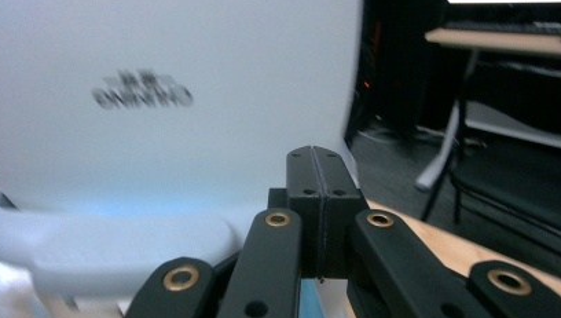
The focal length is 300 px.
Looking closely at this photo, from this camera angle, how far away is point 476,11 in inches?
53.09

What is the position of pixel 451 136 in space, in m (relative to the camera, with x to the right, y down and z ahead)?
(0.951, -0.123, 1.650)

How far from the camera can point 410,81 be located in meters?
1.593

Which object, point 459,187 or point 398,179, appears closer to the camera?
point 459,187

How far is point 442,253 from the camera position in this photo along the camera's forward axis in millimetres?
416

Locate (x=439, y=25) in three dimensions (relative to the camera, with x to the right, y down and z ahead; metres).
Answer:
(0.711, -0.598, 1.327)

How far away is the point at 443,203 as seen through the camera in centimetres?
143.7

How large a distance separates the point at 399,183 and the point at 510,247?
54.4 centimetres

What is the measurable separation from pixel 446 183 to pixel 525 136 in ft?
1.413

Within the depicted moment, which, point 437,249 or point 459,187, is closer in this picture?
point 437,249

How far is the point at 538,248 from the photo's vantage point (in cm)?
116.1

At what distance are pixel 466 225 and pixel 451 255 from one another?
3.478 ft

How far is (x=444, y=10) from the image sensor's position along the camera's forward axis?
1.317 metres

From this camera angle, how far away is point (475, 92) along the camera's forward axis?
776 mm

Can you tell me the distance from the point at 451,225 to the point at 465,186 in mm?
528

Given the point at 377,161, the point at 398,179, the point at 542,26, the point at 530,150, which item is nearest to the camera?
the point at 530,150

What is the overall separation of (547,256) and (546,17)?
949 millimetres

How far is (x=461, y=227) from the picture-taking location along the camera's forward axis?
1.282 m

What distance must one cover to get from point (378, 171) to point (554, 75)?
1100mm

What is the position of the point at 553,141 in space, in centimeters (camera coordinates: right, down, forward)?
(130.9, -8.6, 141.9)

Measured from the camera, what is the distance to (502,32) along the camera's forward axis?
124.0 centimetres

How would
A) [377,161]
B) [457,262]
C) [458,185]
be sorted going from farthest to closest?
[377,161] > [458,185] > [457,262]

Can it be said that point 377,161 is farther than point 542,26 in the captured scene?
Yes
